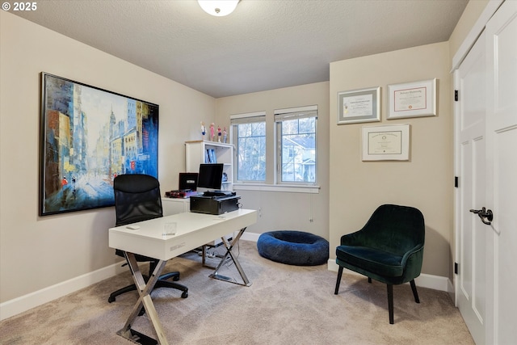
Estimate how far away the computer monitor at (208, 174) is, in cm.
260.2
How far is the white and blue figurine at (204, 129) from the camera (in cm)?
390.7
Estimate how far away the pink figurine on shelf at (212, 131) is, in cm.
418.0
